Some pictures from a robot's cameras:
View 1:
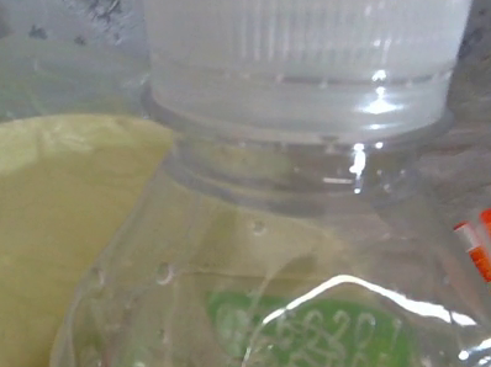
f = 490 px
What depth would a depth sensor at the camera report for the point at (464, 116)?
59.3 centimeters
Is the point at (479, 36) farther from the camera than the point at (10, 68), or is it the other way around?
the point at (479, 36)
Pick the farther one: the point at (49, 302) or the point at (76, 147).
the point at (49, 302)
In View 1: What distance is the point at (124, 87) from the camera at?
22.4 centimeters
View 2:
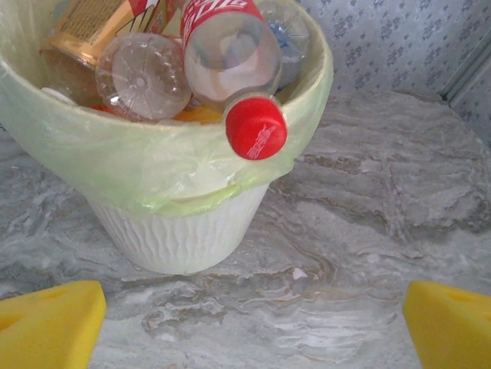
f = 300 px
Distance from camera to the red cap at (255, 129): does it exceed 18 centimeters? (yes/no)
no
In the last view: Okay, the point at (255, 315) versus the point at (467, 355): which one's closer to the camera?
the point at (467, 355)
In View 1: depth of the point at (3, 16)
36.7 centimeters
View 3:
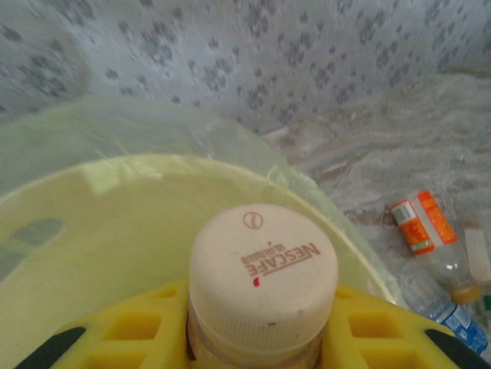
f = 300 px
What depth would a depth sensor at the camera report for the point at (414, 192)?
48.8 centimeters
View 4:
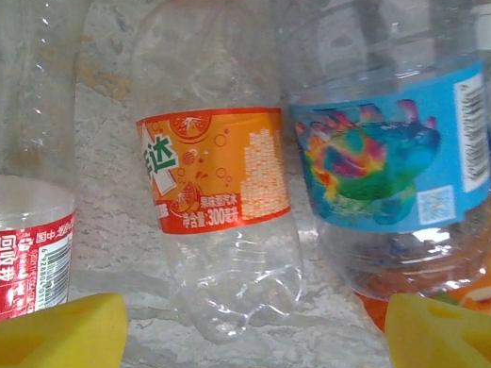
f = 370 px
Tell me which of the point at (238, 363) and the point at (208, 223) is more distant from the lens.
the point at (238, 363)
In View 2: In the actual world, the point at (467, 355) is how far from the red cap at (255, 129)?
11.0 centimeters
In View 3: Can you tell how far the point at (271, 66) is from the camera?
40.7 centimeters
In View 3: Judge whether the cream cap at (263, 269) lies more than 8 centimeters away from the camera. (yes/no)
no
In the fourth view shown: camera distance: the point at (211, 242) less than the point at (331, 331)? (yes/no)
yes
